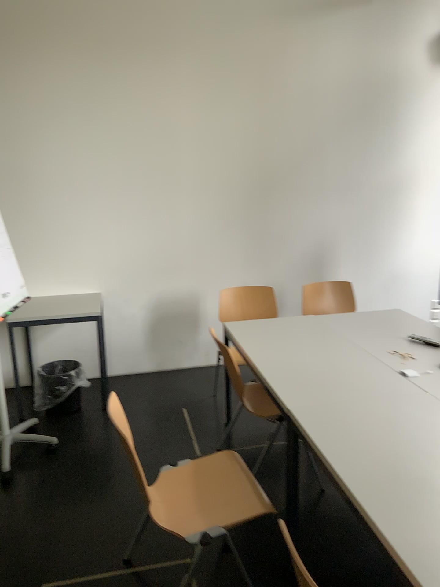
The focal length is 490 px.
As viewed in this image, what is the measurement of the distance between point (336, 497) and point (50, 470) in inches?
61.8

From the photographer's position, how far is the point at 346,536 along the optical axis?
2193mm

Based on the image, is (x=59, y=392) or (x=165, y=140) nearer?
(x=59, y=392)

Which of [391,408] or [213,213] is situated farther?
[213,213]

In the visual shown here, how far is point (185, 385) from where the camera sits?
155 inches

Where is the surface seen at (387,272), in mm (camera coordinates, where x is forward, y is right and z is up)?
(4445, 1531, 129)

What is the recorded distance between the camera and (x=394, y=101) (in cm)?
413

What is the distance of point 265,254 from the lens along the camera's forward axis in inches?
164

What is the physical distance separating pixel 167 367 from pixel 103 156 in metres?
1.80

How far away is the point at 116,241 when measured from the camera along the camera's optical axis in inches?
152

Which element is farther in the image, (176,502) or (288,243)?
(288,243)

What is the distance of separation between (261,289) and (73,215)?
5.07ft

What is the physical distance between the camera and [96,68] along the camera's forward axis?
3.56 meters

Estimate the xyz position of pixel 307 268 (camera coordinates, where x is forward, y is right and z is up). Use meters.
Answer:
(4.27, 0.77, 0.16)

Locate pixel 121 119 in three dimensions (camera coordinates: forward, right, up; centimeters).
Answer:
(368, -73, 126)

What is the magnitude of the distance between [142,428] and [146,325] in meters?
1.08

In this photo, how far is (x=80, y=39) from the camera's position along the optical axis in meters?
3.50

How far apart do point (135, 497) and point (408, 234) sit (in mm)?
3254

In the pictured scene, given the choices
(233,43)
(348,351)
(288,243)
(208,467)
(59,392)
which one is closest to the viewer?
(208,467)

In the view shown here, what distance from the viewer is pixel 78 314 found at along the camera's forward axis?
3.54m

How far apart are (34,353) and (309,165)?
8.91 ft

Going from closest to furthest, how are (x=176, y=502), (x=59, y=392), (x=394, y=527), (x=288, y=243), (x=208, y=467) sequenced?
(x=394, y=527) < (x=176, y=502) < (x=208, y=467) < (x=59, y=392) < (x=288, y=243)

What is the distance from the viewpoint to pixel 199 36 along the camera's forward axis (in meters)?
3.69
